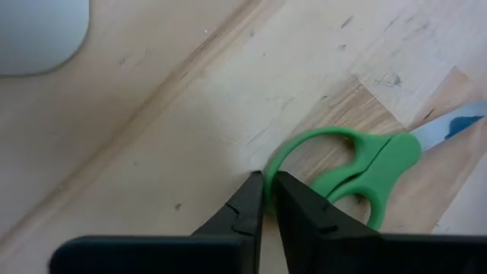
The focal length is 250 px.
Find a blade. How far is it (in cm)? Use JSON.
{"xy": [442, 129], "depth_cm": 11.9}
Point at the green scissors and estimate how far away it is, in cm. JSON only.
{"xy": [388, 154], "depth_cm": 10.8}
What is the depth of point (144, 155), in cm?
10.0
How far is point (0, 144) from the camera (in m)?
0.093
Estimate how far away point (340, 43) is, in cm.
11.5
